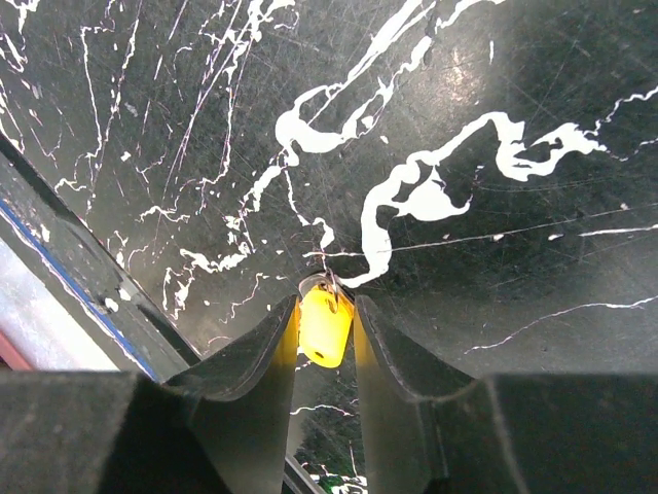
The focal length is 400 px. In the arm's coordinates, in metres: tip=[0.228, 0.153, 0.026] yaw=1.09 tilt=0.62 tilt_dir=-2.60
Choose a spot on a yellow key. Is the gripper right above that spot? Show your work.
Yellow key: pixel (325, 321)
Going straight down, the gripper lands at: (342, 286)
Error right in the picture ≈ -0.006 m
Error up in the picture ≈ -0.019 m
Picture right, in the arm's axes = (cos(yaw), sin(yaw)) = (cos(1.09), sin(1.09)) = (0.462, 0.887)
Picture up, in the arm's axes = (-sin(yaw), cos(yaw)) = (-0.887, 0.462)
Move = error right × picture right + error up × picture up = -0.006 × (0.462, 0.887) + (-0.019) × (-0.887, 0.462) = (0.014, -0.014) m
Target = tip + move = (0.228, 0.153) + (0.014, -0.014) = (0.242, 0.139) m
Length of the move = √(0.014² + (-0.014)²) = 0.01980 m
Lined up (within 0.02 m)? 0.01980 < 0.02, so yes
